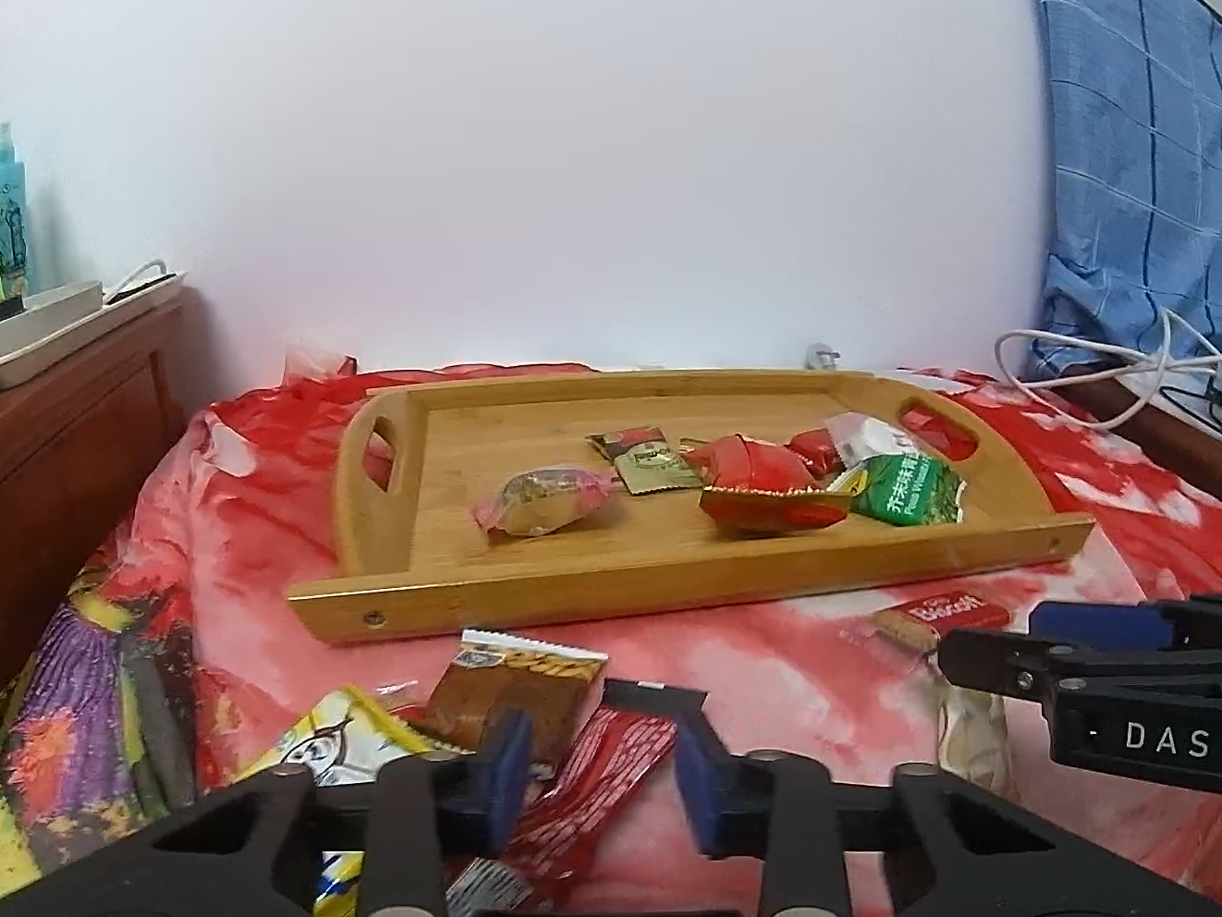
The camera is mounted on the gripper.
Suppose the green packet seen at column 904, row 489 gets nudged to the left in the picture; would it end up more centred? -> yes
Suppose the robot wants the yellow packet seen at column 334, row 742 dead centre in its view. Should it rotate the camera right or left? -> left
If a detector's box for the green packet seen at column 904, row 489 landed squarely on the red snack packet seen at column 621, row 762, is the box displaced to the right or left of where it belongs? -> left
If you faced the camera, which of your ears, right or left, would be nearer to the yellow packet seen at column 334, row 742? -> right
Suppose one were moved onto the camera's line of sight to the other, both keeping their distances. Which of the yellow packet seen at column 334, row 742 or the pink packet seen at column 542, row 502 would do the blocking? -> the yellow packet
